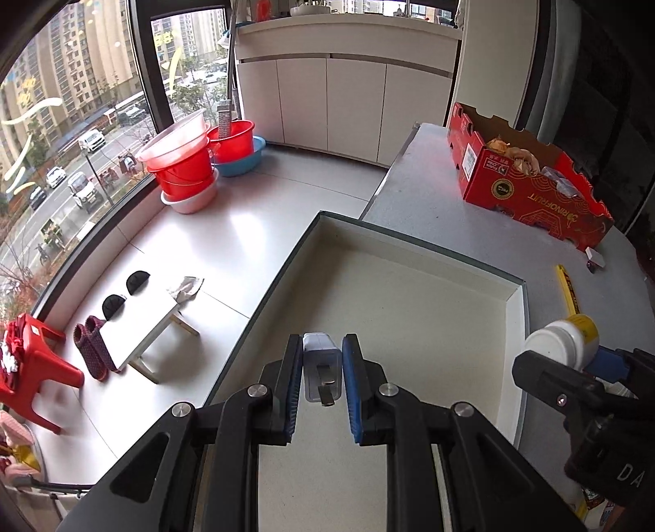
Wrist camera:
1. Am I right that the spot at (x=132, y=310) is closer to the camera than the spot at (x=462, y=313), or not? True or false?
false
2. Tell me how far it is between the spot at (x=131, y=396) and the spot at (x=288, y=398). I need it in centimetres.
91.7
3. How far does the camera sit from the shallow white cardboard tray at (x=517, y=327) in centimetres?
16.5
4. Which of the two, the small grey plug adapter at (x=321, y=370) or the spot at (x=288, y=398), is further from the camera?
small grey plug adapter at (x=321, y=370)
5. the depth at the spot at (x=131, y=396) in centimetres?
61.5
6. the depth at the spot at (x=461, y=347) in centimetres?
17.8
